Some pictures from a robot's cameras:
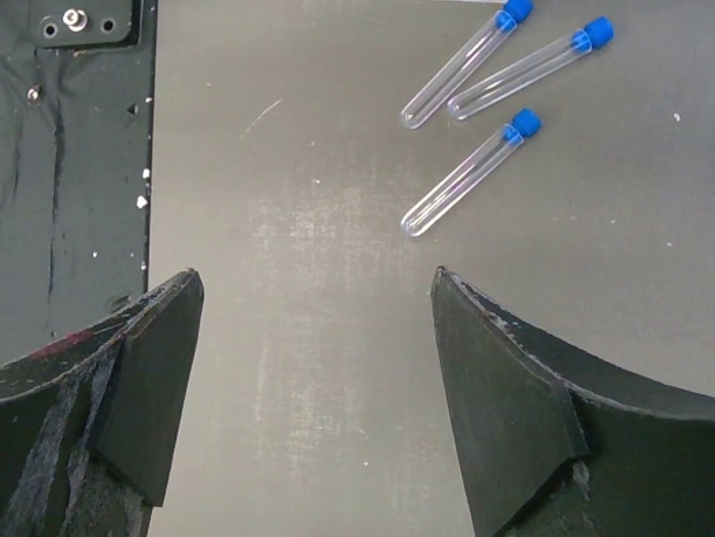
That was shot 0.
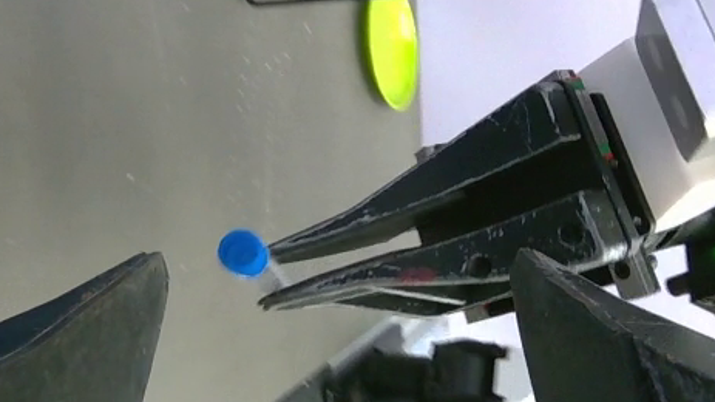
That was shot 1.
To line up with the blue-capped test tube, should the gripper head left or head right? Left
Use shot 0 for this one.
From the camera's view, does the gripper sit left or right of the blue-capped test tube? Left
